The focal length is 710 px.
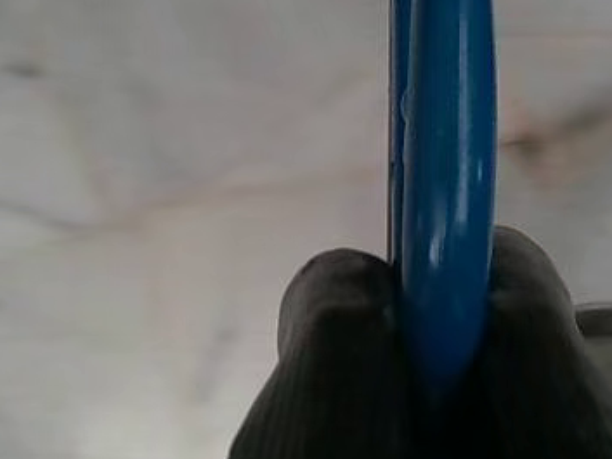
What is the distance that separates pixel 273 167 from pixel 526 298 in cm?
56.2

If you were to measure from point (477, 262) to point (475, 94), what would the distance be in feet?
0.055

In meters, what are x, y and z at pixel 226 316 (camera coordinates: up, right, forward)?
(-0.077, -0.070, 0.637)

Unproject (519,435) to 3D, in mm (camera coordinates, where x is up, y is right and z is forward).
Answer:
(-17, 18, 58)

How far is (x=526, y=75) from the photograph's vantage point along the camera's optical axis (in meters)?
0.603

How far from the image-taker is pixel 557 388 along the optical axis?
0.060 m

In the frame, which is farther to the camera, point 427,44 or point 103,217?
point 103,217

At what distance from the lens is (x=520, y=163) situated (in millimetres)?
605

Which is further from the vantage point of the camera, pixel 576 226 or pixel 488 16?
pixel 576 226

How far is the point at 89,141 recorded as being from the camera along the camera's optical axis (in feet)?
2.298

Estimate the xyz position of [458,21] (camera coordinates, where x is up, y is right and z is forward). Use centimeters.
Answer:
(2.1, 1.5, 6.9)

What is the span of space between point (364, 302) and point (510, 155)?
1.852 feet

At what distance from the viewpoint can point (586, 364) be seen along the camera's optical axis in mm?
64

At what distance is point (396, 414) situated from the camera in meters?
0.061

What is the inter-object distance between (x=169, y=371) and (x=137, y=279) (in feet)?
0.289

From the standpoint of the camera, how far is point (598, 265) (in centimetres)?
59.8

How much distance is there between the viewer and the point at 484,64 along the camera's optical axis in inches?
2.73

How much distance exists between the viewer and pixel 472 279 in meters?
0.068

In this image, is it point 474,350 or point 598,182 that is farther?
point 598,182
